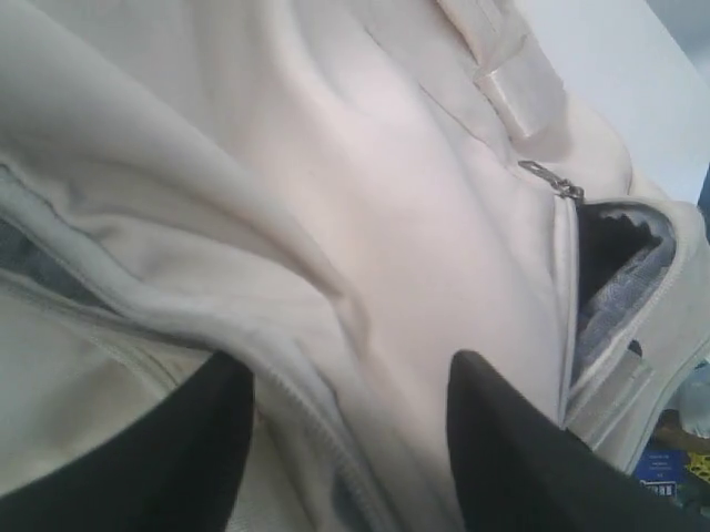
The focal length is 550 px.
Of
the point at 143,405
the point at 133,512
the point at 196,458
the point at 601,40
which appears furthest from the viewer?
the point at 601,40

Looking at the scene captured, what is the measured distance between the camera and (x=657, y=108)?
0.54 meters

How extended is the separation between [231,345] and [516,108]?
212 mm

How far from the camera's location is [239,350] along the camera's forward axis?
4.34 inches

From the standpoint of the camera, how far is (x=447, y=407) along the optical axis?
0.12m

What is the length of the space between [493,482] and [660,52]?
594 millimetres

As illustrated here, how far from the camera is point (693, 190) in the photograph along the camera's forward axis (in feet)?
1.81

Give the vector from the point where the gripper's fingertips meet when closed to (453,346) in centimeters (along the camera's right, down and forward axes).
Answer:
(3.0, -0.1, 4.2)

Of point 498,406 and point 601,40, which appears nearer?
point 498,406

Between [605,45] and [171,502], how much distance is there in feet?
1.81

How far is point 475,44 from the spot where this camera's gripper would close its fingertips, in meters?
0.22

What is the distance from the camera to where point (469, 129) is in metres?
0.26

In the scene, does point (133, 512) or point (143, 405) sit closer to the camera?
point (133, 512)

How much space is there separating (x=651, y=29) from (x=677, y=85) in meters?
0.06

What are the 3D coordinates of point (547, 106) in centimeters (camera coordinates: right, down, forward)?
(10.3, -7.3, 29.4)

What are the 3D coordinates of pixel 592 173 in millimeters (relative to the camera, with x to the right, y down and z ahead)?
(128, -37, 294)

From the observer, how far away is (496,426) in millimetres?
89

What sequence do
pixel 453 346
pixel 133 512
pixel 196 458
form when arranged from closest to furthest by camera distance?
pixel 133 512 → pixel 196 458 → pixel 453 346

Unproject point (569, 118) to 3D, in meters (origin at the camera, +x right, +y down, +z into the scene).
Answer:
(0.123, -0.072, 0.314)

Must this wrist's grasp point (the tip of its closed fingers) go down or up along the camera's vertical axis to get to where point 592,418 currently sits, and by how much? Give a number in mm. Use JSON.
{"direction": "down", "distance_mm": 34}

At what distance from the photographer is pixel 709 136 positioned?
582 mm

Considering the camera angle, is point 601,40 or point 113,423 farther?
point 601,40

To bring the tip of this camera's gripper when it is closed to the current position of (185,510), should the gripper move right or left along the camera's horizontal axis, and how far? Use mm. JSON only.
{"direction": "left", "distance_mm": 22}

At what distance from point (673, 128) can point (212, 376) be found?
0.58 meters

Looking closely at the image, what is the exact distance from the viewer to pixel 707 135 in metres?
0.58

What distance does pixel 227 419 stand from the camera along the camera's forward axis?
0.319ft
